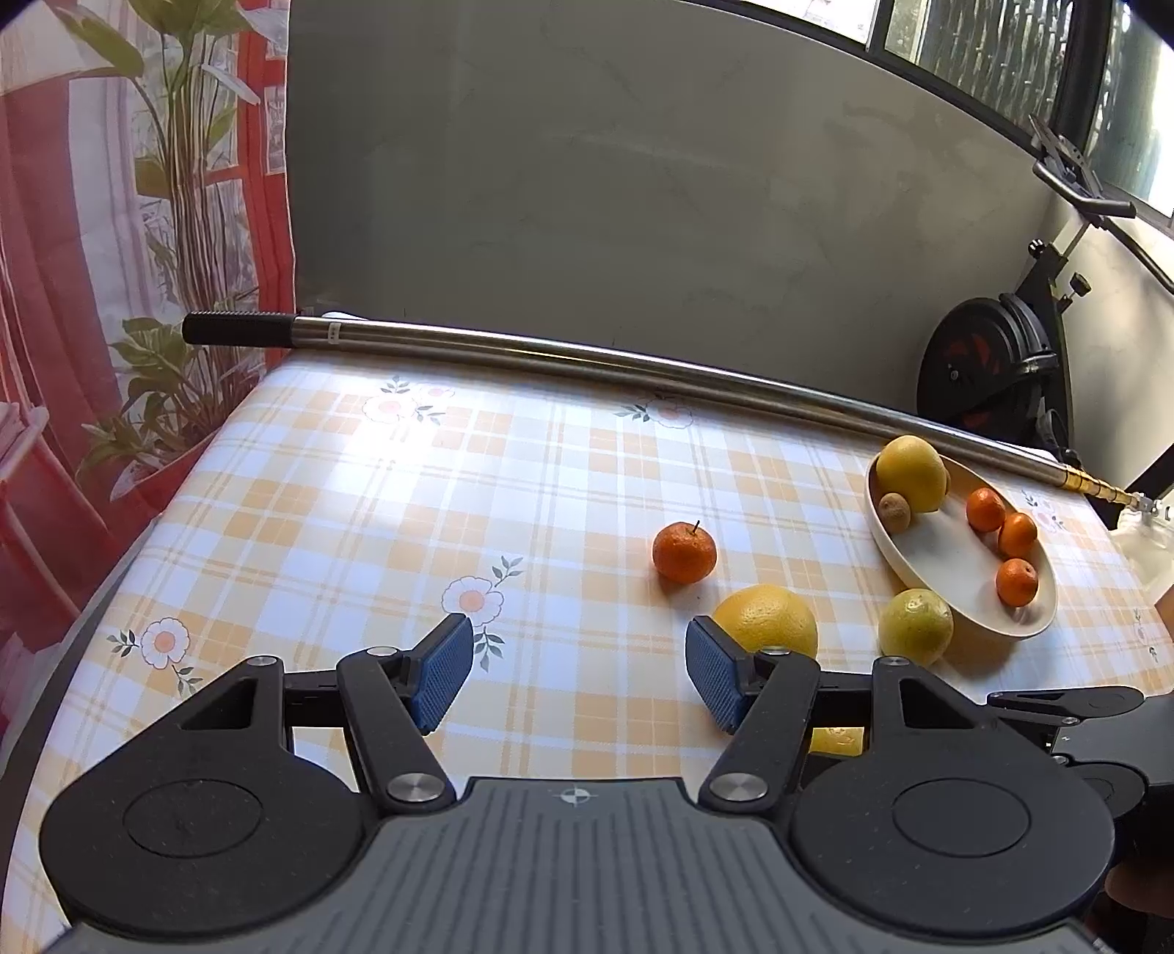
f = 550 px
**Question:** the orange at 682,548, width
Answer in mm. Just the number.
**Answer:** 35

**Question:** Which sits closer to the camera, the large yellow fruit at 764,614 or the orange at 682,548, in this frame?
**Answer:** large yellow fruit

**Question:** What's the 3D distance the orange at 682,548 to the large yellow fruit at 764,614, in mm? Just the number.
**Answer:** 68

